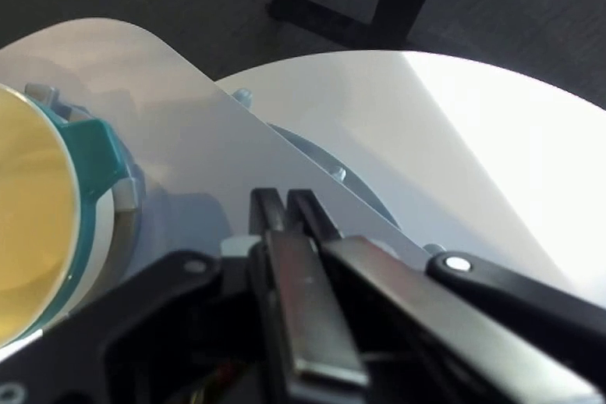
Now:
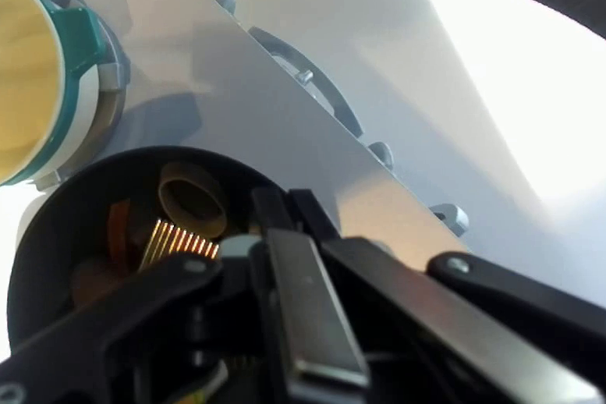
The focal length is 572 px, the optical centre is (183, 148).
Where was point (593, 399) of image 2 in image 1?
on the gripper
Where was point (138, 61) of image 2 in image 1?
[153, 172]
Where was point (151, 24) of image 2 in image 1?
[165, 130]
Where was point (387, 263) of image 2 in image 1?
on the gripper
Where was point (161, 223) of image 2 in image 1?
hidden
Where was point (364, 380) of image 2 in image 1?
on the gripper
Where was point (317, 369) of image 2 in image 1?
on the gripper
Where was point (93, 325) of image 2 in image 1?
on the gripper
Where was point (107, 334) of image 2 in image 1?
on the gripper
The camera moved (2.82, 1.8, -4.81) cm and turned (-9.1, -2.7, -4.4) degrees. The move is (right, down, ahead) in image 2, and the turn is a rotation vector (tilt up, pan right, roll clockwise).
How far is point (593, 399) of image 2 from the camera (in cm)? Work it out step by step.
In image 1: it moves with the camera, so can't triangulate
Depth by eye ≈ 7.3 cm
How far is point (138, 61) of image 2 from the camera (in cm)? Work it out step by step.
In image 1: (153, 172)
Lens distortion: small
Corrected for the turn = (153, 172) rotated by (9.1, 2.7, 4.4) degrees = (182, 80)
Disparity in x = 182 − 138 = 44 px
Pixels from centre = 182 − 183 = -1 px
Depth = (focal length × move right − pixels from centre × move ahead) ÷ disparity = (572 × 2.82 − (-1) × (-4.81)) ÷ 44 = (1613.04 − 4.81) ÷ 44 = 1608.23 ÷ 44 = 36.6 cm
